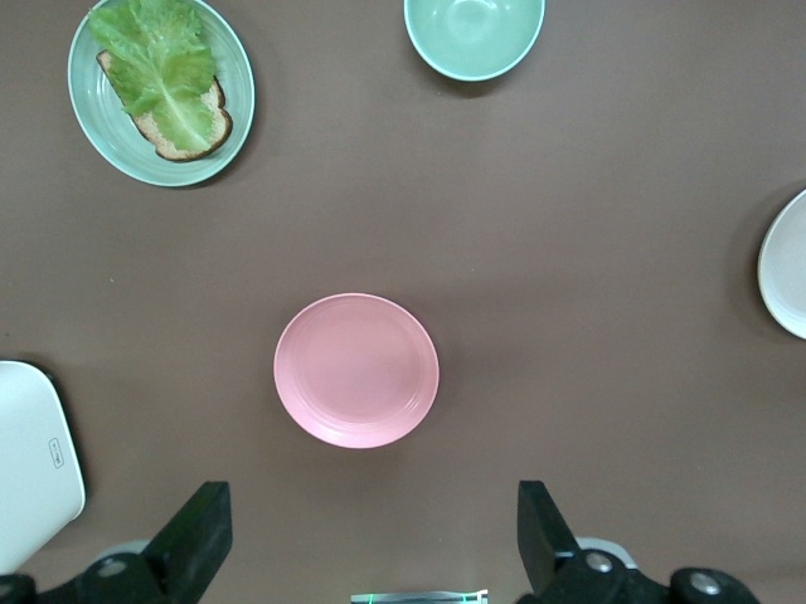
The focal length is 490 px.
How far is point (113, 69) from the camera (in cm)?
51.5
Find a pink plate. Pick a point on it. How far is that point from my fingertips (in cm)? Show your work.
Where the fingertips would meet: pixel (376, 491), depth ~ 16.4 cm
Pink plate: pixel (357, 370), depth ~ 60.7 cm
Ahead = object depth - fingertip depth = 60.7 - 16.4 = 44.3 cm
Right of the fingertips ~ -5.2 cm
Down from the fingertips ~ 1.6 cm
Straight-line distance = sqrt(ahead**2 + right**2 + down**2) = sqrt(44.3**2 + (-5.2)**2 + 1.6**2) = 44.6 cm
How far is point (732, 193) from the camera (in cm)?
54.5
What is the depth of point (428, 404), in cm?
59.2
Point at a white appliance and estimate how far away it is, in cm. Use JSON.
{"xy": [32, 466], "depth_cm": 56.3}
